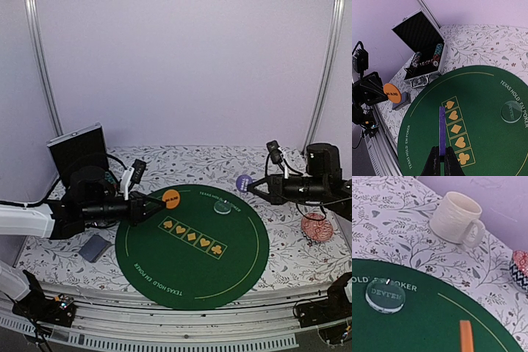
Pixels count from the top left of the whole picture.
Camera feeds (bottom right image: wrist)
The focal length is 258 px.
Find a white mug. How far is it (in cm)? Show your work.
Position in the image: (456, 218)
Edges: (436, 208), (484, 232)
Apparent size = √((484 - 436)² + (232 - 208)²) = 54 px
Real size ≈ 11.8 cm
Depth = focal length · real size / apparent size = 258 · 11.8 / 54 = 56.4 cm
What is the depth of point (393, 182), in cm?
64.8
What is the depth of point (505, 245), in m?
0.694
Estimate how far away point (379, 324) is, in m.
0.332
